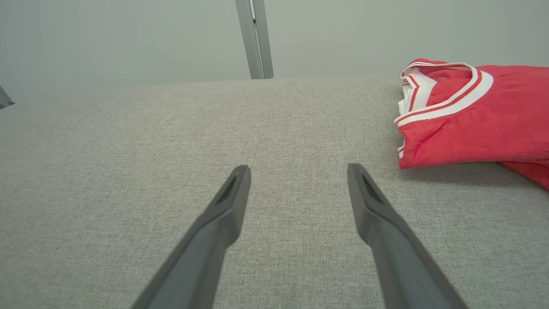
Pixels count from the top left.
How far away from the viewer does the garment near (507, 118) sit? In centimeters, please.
Somewhere near 17.7 cm.
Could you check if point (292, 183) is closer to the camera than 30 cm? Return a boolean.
true
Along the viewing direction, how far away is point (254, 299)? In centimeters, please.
The depth is 15.8 cm.
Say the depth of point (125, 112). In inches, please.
Approximately 14.9 in.
